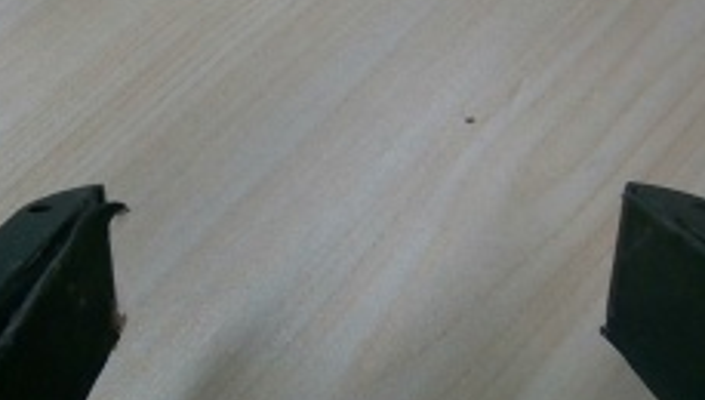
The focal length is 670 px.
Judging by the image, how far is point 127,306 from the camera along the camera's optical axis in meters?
0.13

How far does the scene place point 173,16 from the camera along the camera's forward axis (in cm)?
16.2

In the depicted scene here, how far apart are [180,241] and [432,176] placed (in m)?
0.05

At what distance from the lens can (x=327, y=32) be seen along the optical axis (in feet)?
0.52

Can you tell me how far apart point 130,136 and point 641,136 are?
4.36 inches

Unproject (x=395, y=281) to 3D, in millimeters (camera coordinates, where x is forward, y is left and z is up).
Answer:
(132, -8, -16)

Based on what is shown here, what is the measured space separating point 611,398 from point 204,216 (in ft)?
0.28

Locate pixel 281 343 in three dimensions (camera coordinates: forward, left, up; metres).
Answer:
(0.127, 0.014, -0.027)

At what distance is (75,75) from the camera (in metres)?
0.15

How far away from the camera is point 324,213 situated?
5.44 inches

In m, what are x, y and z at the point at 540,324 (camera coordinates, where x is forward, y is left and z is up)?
(0.128, -0.035, -0.023)

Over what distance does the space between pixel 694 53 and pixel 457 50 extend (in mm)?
52

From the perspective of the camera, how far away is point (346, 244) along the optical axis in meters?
0.14

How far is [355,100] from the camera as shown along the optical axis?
150mm

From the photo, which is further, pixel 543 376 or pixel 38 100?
pixel 38 100

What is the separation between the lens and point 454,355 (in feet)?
0.41

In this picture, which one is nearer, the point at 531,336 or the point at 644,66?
the point at 531,336

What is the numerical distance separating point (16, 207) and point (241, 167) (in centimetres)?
4.9

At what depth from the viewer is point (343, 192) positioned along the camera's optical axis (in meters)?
0.14

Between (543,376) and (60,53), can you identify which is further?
(60,53)

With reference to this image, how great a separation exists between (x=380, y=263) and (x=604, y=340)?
1.70 inches
